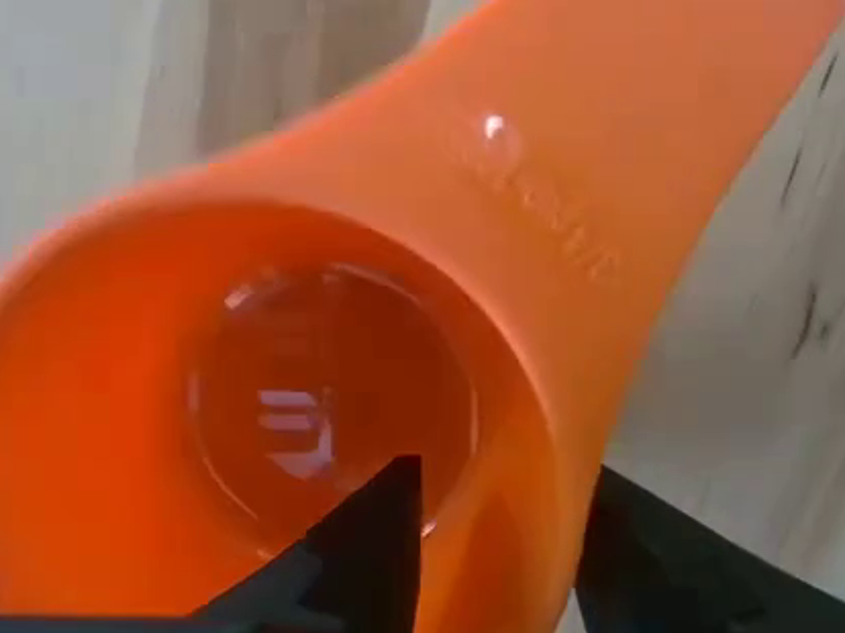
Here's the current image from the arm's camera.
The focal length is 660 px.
| TCP advance needed to reach the orange measuring cup seen at <276, 388> | 1.6 cm |
| the orange measuring cup seen at <276, 388> left or right of hand | left |
| the orange measuring cup seen at <276, 388> vert. offset from the gripper axis, wrist cam | up by 1.1 cm |
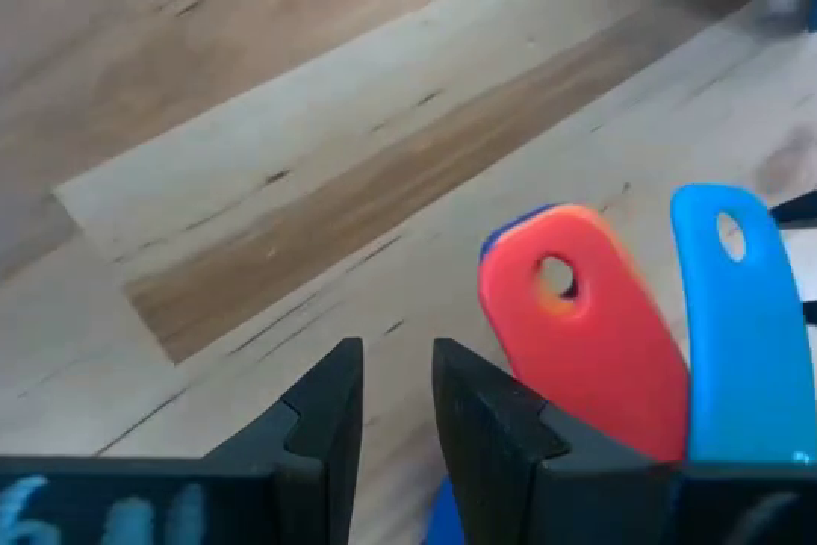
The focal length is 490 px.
| the teal handle seen at <737, 324> left or right of hand | right |
| the red handle seen at <590, 341> vert. offset from the gripper axis, wrist cam | up by 1.5 cm |
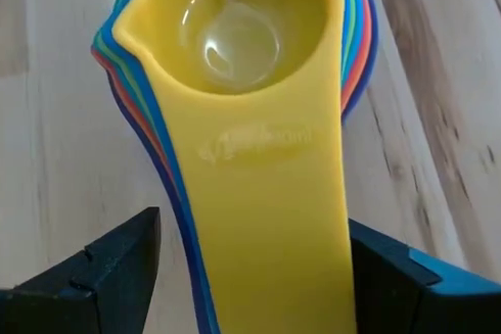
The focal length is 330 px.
| the yellow cup seen at <232, 40> vert. offset from the gripper axis, wrist cam | up by 5.6 cm |
